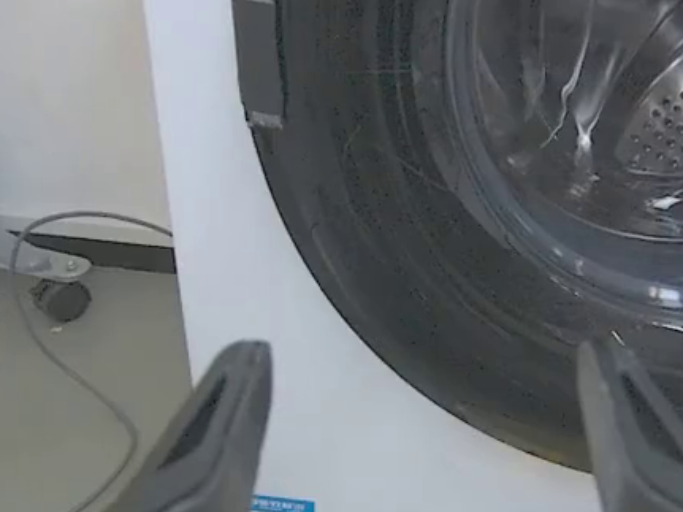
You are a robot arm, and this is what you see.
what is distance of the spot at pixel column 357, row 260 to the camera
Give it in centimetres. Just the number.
42.3
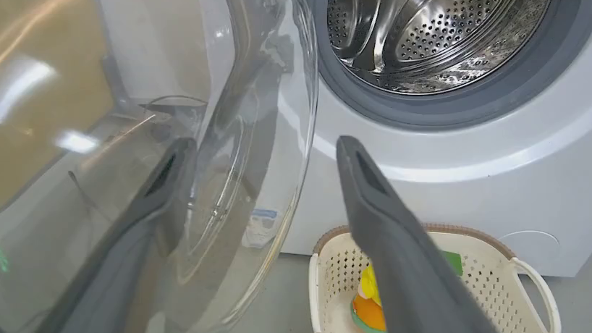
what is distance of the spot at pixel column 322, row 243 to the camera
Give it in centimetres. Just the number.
56.8
